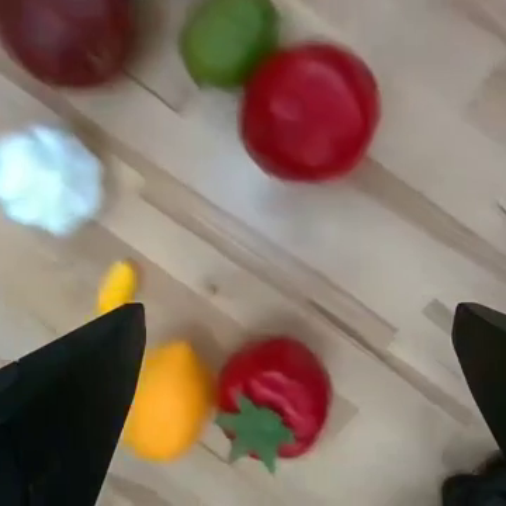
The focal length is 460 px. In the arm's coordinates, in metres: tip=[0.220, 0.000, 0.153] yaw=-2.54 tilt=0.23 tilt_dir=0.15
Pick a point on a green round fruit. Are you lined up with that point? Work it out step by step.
Green round fruit: at (231, 33)
Where the gripper would land: (345, 210)
Gap right in the image ≈ -0.055 m
Gap up in the image ≈ 0.088 m
Image right, in the arm's axes = (cos(yaw), sin(yaw)) = (cos(-2.54), sin(-2.54)) = (-0.824, -0.566)
Image up, in the arm's axes = (-sin(yaw), cos(yaw)) = (0.566, -0.824)
Move = gap right * image right + gap up * image up = -0.055 * (-0.824, -0.566) + 0.088 * (0.566, -0.824) = (0.095, -0.041) m
New position = tip + move = (0.220, 0.000) + (0.095, -0.041) = (0.315, -0.041) m
Length of the move = sqrt(0.095^2 + (-0.041)^2) = 0.103 m
Lined up (within 0.02 m)? 0.103 >= 0.02, so no
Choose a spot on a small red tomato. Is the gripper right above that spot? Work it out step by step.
Small red tomato: at (308, 120)
Where the gripper would land: (345, 210)
Gap right in the image ≈ -0.016 m
Gap up in the image ≈ 0.049 m
Image right, in the arm's axes = (cos(yaw), sin(yaw)) = (cos(-2.54), sin(-2.54)) = (-0.824, -0.566)
Image up, in the arm's axes = (-sin(yaw), cos(yaw)) = (0.566, -0.824)
Move = gap right * image right + gap up * image up = -0.016 * (-0.824, -0.566) + 0.049 * (0.566, -0.824) = (0.041, -0.031) m
New position = tip + move = (0.220, 0.000) + (0.041, -0.031) = (0.261, -0.031) m
Length of the move = sqrt(0.041^2 + (-0.031)^2) = 0.051 m
Lined up (within 0.02 m)? 0.051 >= 0.02, so no
